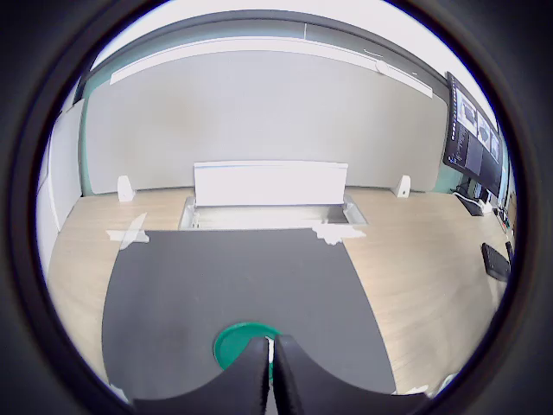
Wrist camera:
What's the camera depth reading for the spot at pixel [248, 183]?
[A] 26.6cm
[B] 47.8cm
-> B
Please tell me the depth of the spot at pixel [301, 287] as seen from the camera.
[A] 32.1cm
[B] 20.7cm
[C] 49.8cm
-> A
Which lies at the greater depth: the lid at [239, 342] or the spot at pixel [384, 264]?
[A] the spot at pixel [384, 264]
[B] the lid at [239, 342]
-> A
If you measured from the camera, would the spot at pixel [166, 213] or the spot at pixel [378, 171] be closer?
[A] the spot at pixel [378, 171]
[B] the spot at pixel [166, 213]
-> B
